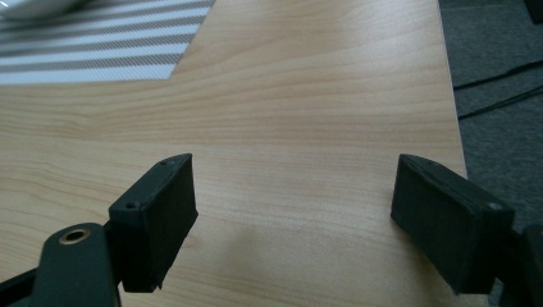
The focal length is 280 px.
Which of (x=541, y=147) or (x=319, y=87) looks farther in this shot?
(x=541, y=147)

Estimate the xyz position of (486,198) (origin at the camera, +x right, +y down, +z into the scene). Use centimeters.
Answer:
(4.7, 1.0, 6.0)

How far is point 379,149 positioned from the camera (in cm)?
12.0

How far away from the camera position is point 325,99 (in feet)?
0.468

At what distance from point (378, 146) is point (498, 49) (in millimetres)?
1258

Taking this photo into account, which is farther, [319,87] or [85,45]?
[85,45]

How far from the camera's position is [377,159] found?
118 millimetres

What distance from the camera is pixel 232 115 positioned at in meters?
0.153

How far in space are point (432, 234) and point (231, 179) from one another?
3.35 inches

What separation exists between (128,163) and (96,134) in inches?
1.58

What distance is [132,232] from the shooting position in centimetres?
6.4

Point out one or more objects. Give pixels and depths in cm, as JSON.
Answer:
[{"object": "mat", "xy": [96, 44], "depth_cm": 24.0}]

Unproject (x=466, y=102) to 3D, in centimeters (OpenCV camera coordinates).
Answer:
(66.9, -17.2, 94.5)

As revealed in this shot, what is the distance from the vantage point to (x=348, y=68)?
15.0cm

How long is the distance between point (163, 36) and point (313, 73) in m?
0.134

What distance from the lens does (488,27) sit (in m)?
1.087

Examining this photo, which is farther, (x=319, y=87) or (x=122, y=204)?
(x=319, y=87)

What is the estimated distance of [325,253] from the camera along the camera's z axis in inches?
4.05
